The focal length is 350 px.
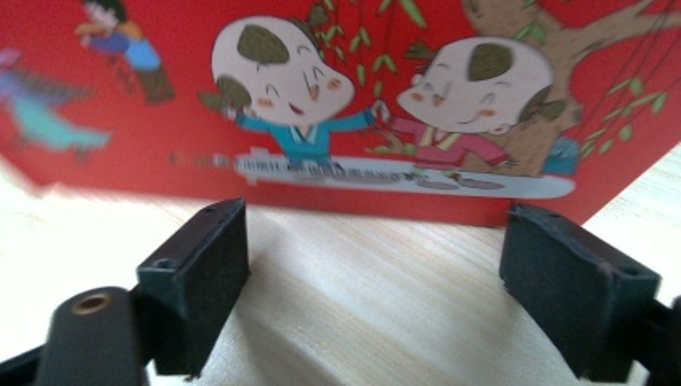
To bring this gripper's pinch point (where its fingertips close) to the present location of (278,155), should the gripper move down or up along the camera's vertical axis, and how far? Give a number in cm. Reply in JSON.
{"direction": "up", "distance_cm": 1.7}

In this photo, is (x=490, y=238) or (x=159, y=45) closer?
(x=159, y=45)

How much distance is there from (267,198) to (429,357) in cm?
6.3

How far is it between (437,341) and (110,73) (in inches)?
3.92

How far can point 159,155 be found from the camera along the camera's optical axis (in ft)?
0.282

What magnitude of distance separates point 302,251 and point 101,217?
6.5cm

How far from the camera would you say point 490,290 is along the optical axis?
0.098 meters

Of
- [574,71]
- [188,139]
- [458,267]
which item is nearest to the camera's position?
[574,71]

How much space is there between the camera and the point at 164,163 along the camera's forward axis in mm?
89

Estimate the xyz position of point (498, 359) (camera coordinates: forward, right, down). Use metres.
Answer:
(0.089, 0.041, 0.042)

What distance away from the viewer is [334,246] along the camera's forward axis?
0.344 ft

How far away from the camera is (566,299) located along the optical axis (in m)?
0.067

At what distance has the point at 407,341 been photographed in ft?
0.300

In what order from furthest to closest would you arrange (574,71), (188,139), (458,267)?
(458,267)
(188,139)
(574,71)

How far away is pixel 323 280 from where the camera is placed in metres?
0.100

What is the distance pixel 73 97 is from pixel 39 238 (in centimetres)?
5.6

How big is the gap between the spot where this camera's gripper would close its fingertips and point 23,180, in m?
0.114

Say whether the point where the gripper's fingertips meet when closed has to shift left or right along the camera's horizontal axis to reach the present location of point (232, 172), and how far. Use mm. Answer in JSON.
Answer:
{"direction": "left", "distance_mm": 36}

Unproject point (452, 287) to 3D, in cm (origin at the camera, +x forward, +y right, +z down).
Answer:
(9.9, 3.2, 2.6)

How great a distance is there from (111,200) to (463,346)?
0.379 ft

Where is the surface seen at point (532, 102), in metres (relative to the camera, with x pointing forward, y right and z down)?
(0.061, 0.034, -0.016)

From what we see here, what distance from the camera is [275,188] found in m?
0.094

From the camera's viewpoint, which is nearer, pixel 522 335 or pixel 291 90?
pixel 291 90

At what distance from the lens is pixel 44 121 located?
8.8 centimetres

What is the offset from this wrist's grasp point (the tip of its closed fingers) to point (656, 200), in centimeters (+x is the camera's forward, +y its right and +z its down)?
(0.1, 9.5, -0.6)

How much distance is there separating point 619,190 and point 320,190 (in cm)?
7.2
